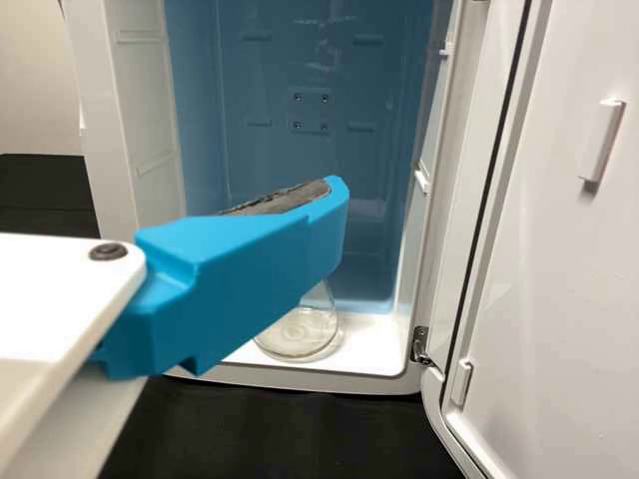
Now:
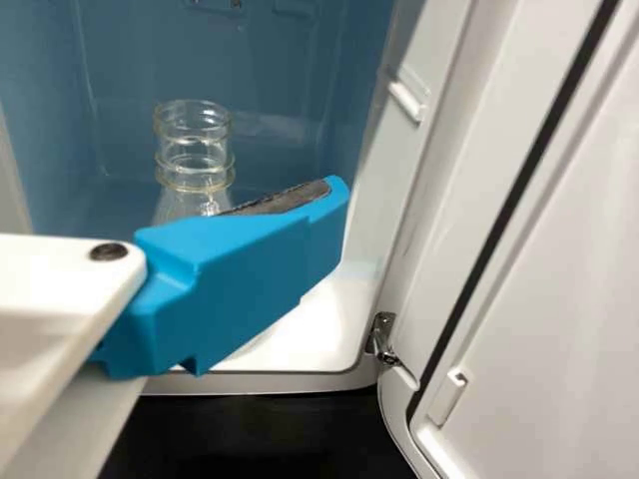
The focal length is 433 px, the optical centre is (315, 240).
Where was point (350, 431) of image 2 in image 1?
[402, 424]
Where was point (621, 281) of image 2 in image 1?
[532, 275]
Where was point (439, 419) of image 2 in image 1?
[459, 400]
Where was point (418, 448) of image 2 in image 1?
[449, 429]
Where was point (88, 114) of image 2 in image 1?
[226, 203]
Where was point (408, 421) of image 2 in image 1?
[441, 407]
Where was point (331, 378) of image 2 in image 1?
[387, 383]
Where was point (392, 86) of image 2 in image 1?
[416, 173]
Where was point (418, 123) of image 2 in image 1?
[426, 193]
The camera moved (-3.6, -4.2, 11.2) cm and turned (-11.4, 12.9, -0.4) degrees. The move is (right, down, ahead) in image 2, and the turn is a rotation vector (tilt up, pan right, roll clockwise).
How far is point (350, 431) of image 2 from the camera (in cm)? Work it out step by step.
In image 1: (402, 424)
Lens distortion: small
With the camera's turn undone = (402, 424) rotated by (11.4, -12.9, 0.4) degrees = (300, 327)
Parallax in y = 327 - 431 = -104 px
Pixels from centre = 327 - 240 = 87 px
Depth = (focal length * move down - pixels from centre * move ahead) / parallax = (433 * (-4.2) - 87 * 11.2) / (-104) = (-1818.6 - 974.4) / (-104) = -2793 / (-104) = 26.9 cm
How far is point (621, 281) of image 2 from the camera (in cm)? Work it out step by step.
In image 1: (532, 275)
Lens distortion: small
With the camera's turn undone = (532, 275) rotated by (11.4, -12.9, 0.4) degrees = (421, 190)
Parallax in x = 421 - 621 = -200 px
Pixels from centre = 421 - 315 = 106 px
Depth = (focal length * move right - pixels from centre * move ahead) / parallax = (433 * (-3.6) - 106 * 11.2) / (-200) = (-1558.8 - 1187.2) / (-200) = -2746 / (-200) = 13.7 cm
